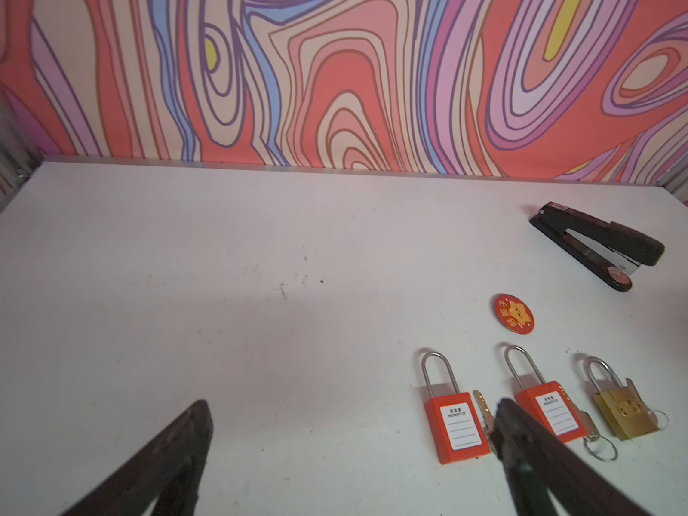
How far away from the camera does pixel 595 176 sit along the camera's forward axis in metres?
0.604

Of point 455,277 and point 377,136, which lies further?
point 377,136

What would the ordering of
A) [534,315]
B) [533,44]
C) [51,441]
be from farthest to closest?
[533,44]
[534,315]
[51,441]

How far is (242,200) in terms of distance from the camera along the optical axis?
1.315 feet

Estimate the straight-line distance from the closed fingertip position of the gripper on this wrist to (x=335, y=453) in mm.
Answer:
176

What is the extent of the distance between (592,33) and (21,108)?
2.596 feet

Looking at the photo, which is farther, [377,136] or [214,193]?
[377,136]

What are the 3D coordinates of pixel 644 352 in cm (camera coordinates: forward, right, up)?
(33.8, 36.4, -10.7)

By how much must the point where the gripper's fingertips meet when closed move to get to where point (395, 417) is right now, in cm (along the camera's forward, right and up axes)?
(16.6, 4.5, -8.5)

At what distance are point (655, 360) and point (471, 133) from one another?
388 millimetres

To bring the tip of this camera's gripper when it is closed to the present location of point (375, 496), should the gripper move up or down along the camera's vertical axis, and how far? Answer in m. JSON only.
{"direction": "down", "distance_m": 0.123}

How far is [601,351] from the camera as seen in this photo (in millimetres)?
332

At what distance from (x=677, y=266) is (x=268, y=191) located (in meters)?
0.652

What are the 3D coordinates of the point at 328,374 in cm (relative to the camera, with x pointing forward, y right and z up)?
(27.6, -1.4, -10.3)

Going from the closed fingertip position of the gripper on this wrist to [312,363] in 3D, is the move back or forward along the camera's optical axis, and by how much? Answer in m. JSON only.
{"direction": "forward", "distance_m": 0.185}

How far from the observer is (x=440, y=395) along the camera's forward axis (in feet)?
0.911

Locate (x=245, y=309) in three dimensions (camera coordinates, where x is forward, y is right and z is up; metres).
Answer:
(0.304, -0.102, -0.050)

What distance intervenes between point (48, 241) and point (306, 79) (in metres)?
0.354

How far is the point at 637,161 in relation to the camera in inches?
23.12

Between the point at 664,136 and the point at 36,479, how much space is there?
3.240 ft

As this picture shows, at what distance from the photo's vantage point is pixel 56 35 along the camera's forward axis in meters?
0.337

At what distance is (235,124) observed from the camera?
0.432m

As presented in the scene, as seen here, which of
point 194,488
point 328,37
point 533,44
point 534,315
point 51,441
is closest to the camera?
point 194,488

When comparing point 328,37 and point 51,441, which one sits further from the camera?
point 328,37

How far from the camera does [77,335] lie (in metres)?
0.269

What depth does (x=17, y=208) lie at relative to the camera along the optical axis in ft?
1.126

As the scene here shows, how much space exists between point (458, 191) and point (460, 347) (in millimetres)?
272
